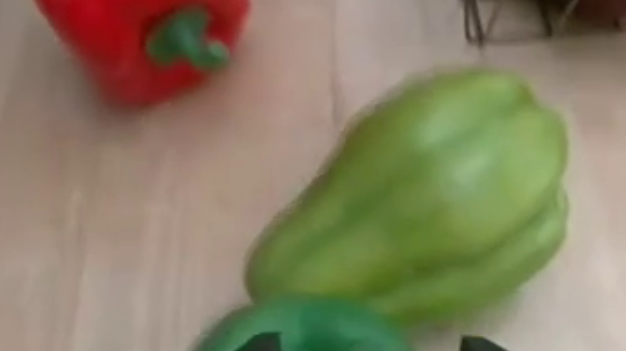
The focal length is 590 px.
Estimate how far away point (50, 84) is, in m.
0.255
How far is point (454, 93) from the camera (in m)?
0.170
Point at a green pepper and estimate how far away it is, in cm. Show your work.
Pixel: (423, 226)
Edges: (338, 149), (512, 290)
Size in pixels = √((512 − 338)² + (290 − 149)²) = 224 px
Real size ≈ 6.4 cm
Distance from the camera = focal length × real size ÷ size in pixels = 590 × 6.4 ÷ 224 = 16.9 cm
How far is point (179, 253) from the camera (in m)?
0.213
